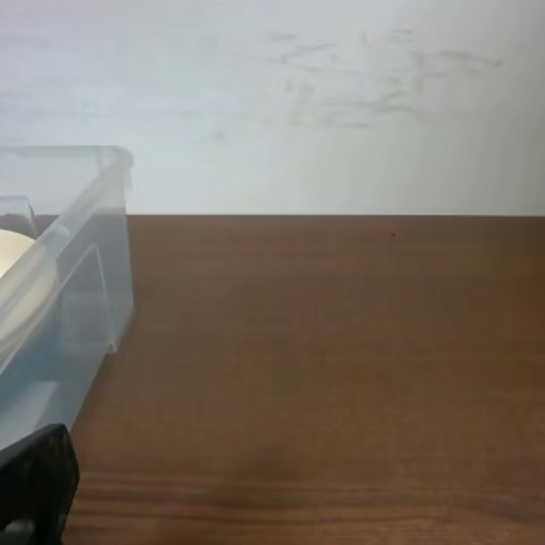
From the fingertips, the distance to the container located at (58,303) comes to 24 centimeters.
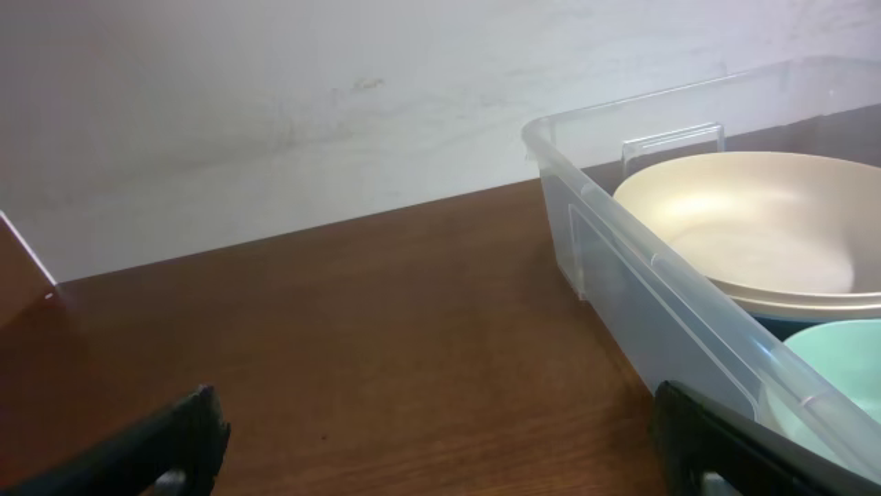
From the fingertips, the distance to the cream bowl located at (764,219) comes to 39 centimeters.
